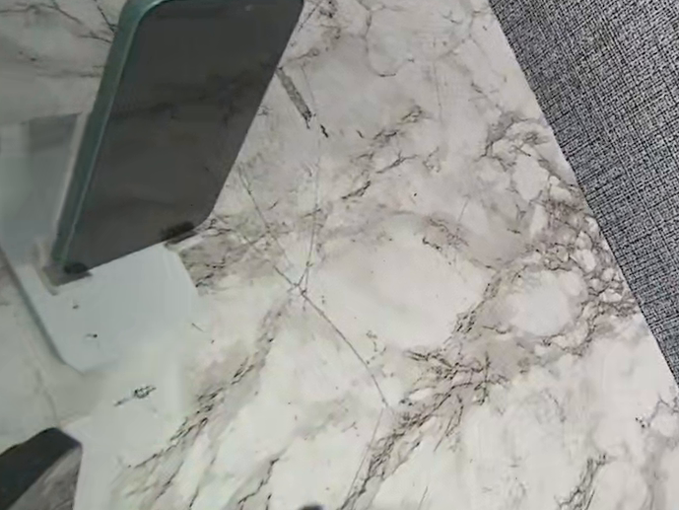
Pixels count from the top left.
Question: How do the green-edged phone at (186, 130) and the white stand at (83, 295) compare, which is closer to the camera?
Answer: The green-edged phone

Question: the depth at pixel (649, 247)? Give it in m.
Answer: 0.685m

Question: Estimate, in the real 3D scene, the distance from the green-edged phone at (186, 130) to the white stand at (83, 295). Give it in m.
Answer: 0.104m

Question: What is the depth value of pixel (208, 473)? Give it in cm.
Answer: 38.0cm

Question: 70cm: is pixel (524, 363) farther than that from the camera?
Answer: No

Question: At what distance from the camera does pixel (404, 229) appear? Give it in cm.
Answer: 50.1cm

